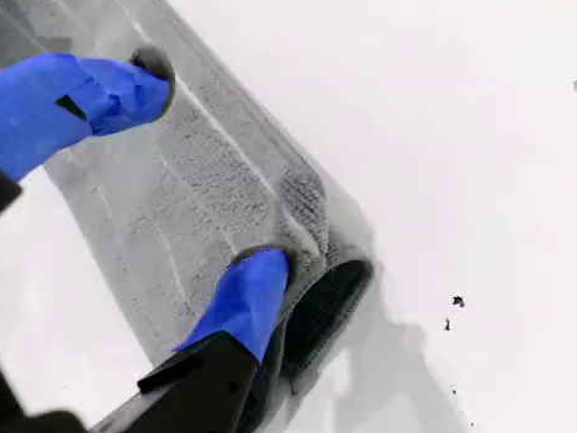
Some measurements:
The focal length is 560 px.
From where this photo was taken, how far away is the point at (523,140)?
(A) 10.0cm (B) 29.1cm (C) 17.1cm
C
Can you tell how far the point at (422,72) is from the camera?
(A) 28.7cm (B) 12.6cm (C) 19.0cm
C
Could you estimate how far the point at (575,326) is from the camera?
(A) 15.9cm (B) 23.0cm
A
